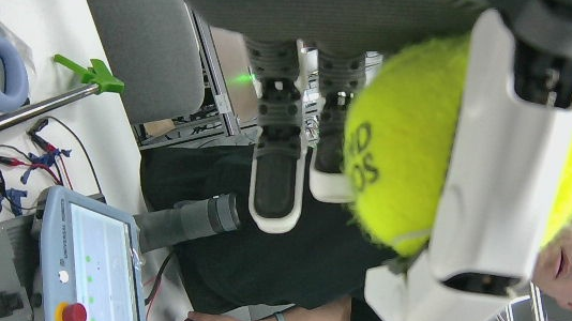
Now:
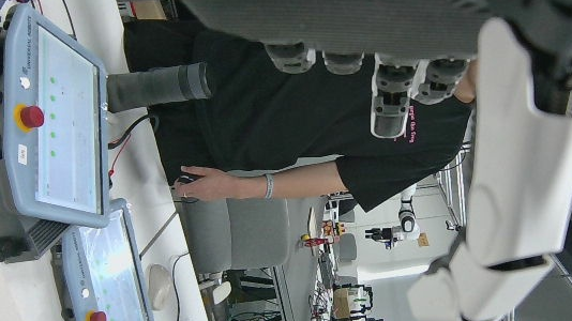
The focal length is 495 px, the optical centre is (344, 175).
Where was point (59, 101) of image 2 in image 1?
[96, 279]
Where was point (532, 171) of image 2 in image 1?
moved
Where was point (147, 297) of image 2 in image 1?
out of view
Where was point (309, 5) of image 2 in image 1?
on the gripper
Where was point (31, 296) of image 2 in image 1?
out of view
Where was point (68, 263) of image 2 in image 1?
out of view
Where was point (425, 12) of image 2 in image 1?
on the gripper
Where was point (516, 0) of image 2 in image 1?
on the gripper
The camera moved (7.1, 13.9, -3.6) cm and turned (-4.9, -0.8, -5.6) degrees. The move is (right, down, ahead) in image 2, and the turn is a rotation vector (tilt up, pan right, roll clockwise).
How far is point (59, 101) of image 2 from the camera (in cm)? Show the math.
Match in image 1: (96, 279)
Lens distortion: small
Corrected for the turn = (96, 279) rotated by (4.9, 0.8, 5.6) degrees = (101, 211)
Shift in y = 211 - 101 = 110 px
Pixels from centre = 211 - 175 = 36 px
Depth = (focal length * move down - pixels from centre * move ahead) / shift = (495 * 13.9 - 36 * (-3.6)) / 110 = (6880.5 - (-129.6)) / 110 = 7010.1 / 110 = 63.7 cm
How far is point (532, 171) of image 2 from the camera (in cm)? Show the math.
Match in image 1: it moved, so can't triangulate
Depth: about 9.3 cm
